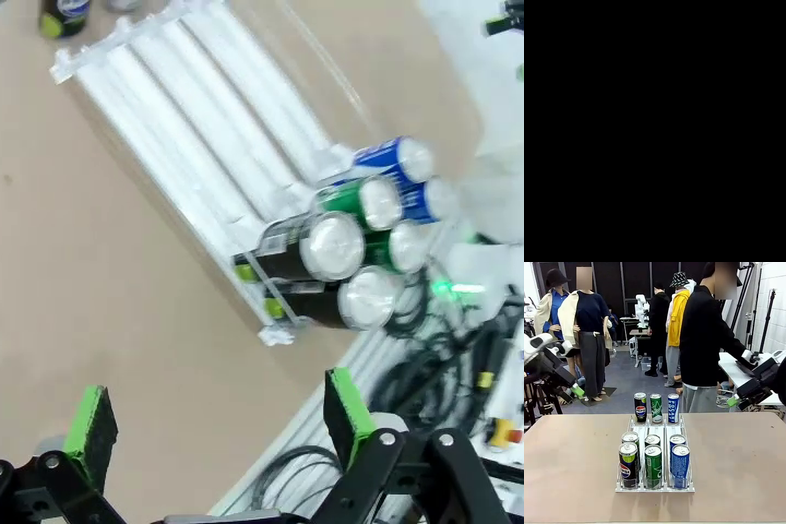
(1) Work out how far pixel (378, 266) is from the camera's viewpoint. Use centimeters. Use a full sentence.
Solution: Along the camera's viewing axis, pixel (378, 266) is 32.7cm out.
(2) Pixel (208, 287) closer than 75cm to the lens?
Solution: yes
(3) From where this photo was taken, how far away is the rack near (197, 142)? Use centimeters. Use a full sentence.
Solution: From the lens, the rack near (197, 142) is about 39.8cm away.
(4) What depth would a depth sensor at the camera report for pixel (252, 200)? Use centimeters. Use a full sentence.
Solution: The distance between the lens and pixel (252, 200) is 42.8cm.
